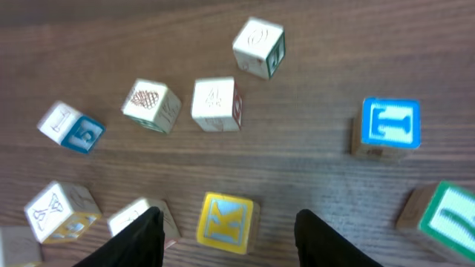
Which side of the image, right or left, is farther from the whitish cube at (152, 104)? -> Right.
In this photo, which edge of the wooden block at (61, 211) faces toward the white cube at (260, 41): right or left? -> Right.
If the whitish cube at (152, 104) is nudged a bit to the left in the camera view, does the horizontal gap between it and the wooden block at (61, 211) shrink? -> Yes.
